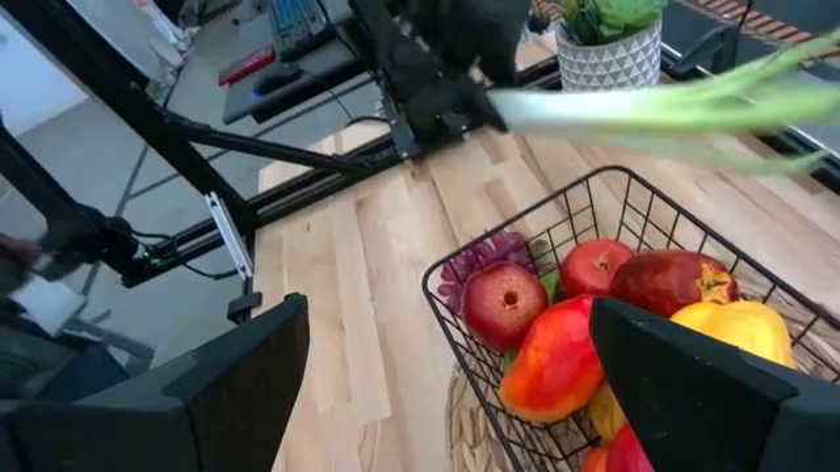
(1) How much should the hand move up or down, in its own frame, to line up with the pepper near [742, 323]?
A: 8.0cm up
B: 8.0cm down
Solution: B
(2) distance left right from fingers to the red fruit near [505, 296]?
A: 6.6cm left
B: 6.6cm right
Solution: B
(3) Along the direction of approach, how far does the red fruit near [505, 296] lie ahead of the tips?
A: 38.6cm
B: 23.3cm
Solution: B
(4) In order to align with the pepper near [742, 323], should the arm translate left or right?
A: right
B: left
Solution: A
(5) How far in front of the tool tip does the pepper near [742, 323] sit along the gripper's axis, ignoring sideways offset?
A: 12.3cm
B: 26.0cm
Solution: A
